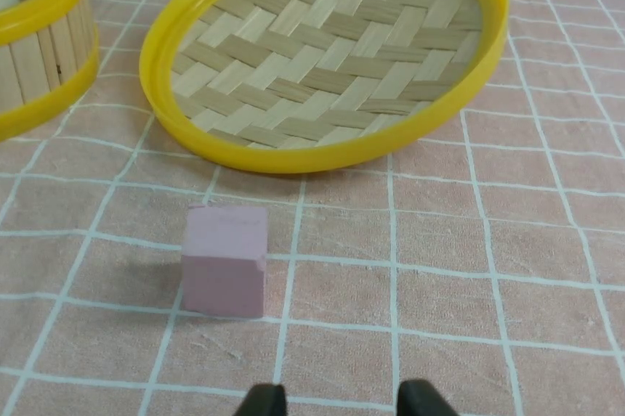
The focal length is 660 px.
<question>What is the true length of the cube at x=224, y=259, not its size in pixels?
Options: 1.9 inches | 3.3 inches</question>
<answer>1.9 inches</answer>
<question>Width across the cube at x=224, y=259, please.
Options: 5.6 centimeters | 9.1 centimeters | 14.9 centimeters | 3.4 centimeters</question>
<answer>3.4 centimeters</answer>
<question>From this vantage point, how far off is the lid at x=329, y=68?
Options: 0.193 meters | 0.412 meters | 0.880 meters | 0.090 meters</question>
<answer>0.412 meters</answer>
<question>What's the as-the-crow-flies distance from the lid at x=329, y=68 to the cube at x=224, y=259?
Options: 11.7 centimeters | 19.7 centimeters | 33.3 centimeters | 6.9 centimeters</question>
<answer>19.7 centimeters</answer>
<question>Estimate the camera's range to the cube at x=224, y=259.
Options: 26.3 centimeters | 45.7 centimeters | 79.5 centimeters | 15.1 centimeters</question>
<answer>26.3 centimeters</answer>
